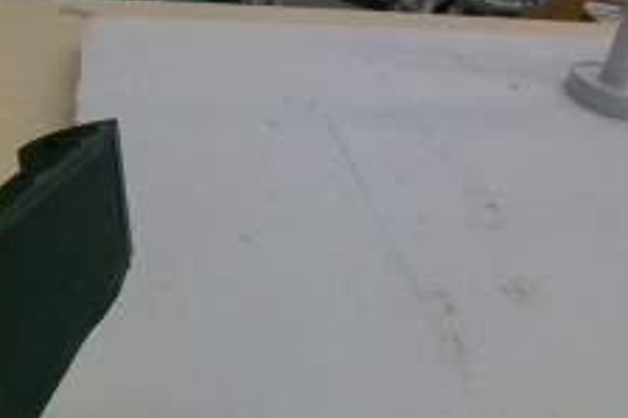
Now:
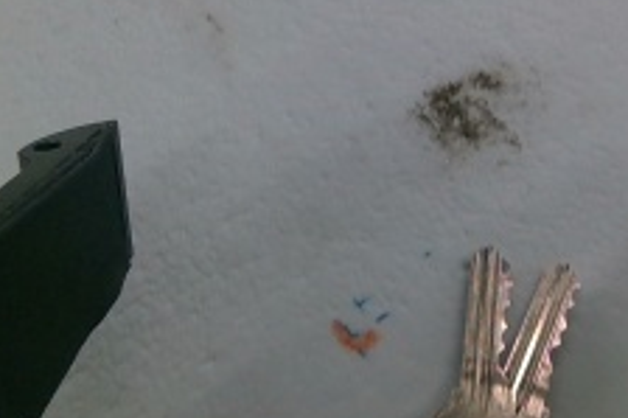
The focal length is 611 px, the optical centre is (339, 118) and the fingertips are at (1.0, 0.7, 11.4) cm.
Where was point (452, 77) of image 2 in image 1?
out of view
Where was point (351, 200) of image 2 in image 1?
out of view
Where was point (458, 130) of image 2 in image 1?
out of view
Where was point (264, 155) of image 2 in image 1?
out of view
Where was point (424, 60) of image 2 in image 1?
out of view
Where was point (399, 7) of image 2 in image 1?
[584, 380]
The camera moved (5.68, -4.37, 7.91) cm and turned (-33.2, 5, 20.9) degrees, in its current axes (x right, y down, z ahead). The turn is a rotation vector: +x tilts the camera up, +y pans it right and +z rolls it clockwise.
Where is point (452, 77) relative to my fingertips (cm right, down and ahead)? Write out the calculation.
Same point in image 1: out of view, so can't triangulate
Estimated depth ≈ 14.2 cm
Right of the camera = (x - centre x) * depth / focal length = (452 - 339) * 14.2 / 611 = 2.6 cm
Down from the camera = (y - centre y) * depth / focal length = (77 - 118) * 14.2 / 611 = -1.0 cm
Offset = (right, down, depth) - fingertips = (2.6, -1.0, 14.2) - (1.0, 0.7, 11.4) = (1.6, -1.7, 2.8) cm
Between the fingers? no
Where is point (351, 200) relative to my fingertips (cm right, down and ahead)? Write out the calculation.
Same point in image 1: out of view, so can't triangulate
Estimated depth ≈ 12.9 cm
Right of the camera = (x - centre x) * depth / focal length = (351 - 339) * 12.9 / 611 = 0.3 cm
Down from the camera = (y - centre y) * depth / focal length = (200 - 118) * 12.9 / 611 = 1.7 cm
Offset = (right, down, depth) - fingertips = (0.3, 1.7, 12.9) - (1.0, 0.7, 11.4) = (-0.7, 1.0, 1.5) cm
Between the fingers? maybe
